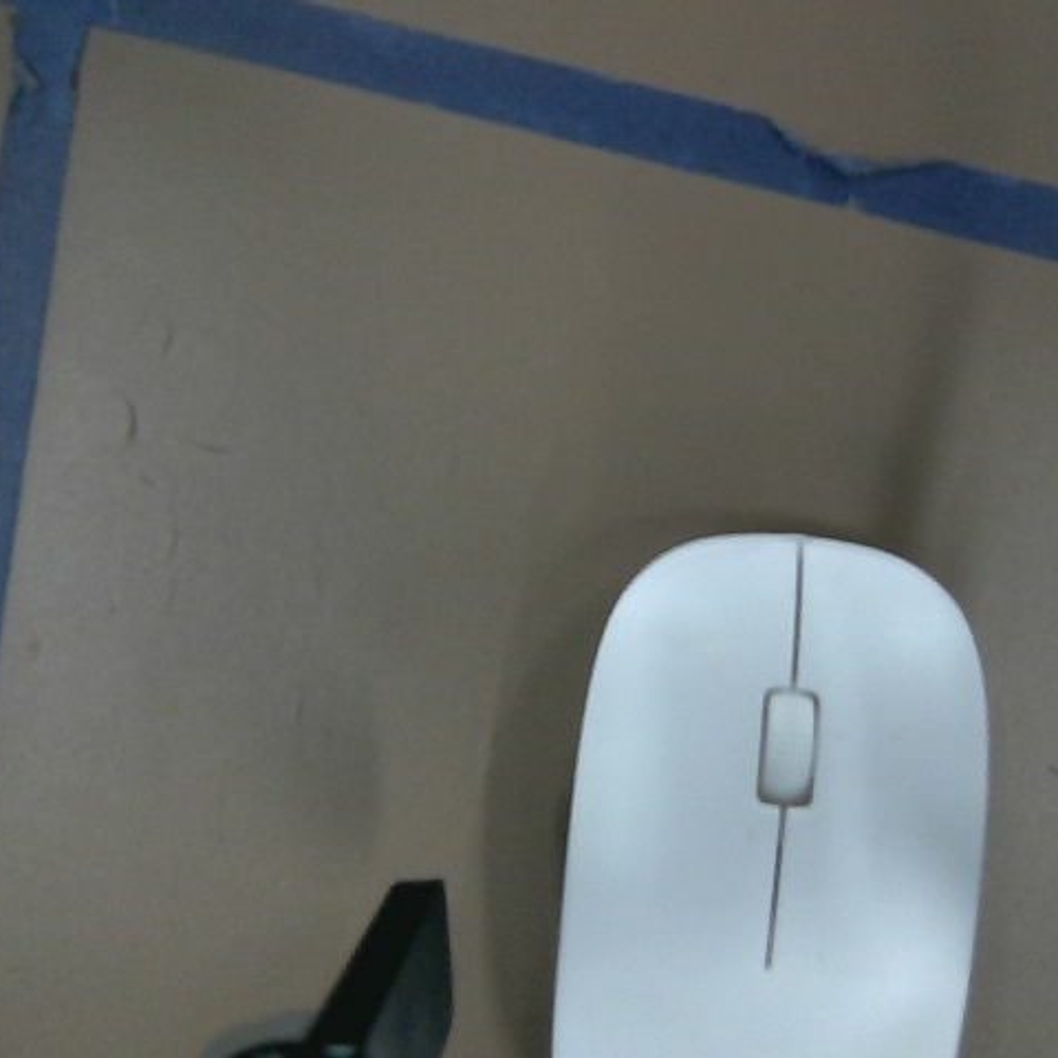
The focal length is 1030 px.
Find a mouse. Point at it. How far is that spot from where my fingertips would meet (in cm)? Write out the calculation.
Where the fingertips would meet: pixel (752, 898), depth ≈ 16.0 cm
Mouse: pixel (776, 810), depth ≈ 14.7 cm
Forward = object depth - fingertip depth = 14.7 - 16.0 = -1.3 cm
Right of the fingertips ≈ 0.3 cm
Down from the fingertips ≈ -1.7 cm
Straight-line distance = √(forward² + right² + down²) = √((-1.3)² + 0.3² + (-1.7)²) = 2.2 cm
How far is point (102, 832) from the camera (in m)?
0.166
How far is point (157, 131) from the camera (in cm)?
14.8
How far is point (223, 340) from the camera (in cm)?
15.3
